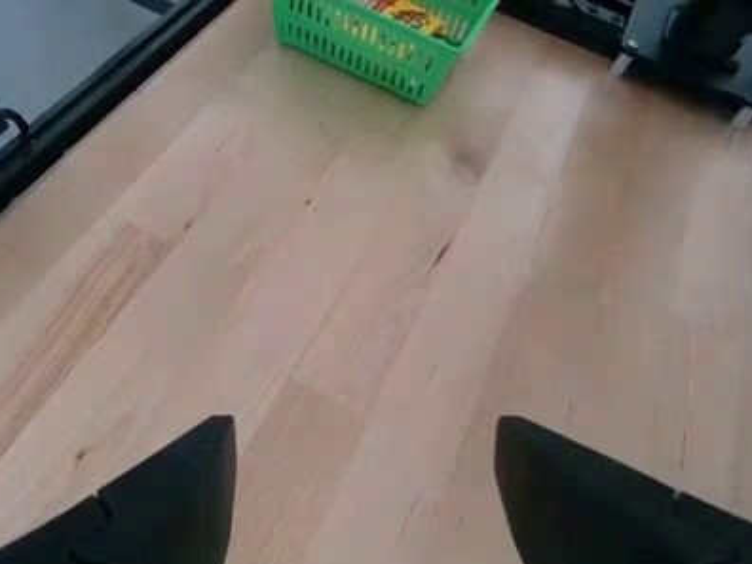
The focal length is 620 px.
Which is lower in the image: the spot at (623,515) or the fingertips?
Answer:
the spot at (623,515)
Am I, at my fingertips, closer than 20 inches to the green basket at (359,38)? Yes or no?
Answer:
yes
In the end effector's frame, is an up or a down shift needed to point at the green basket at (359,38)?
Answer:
up
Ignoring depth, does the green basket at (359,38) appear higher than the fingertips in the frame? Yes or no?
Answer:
yes
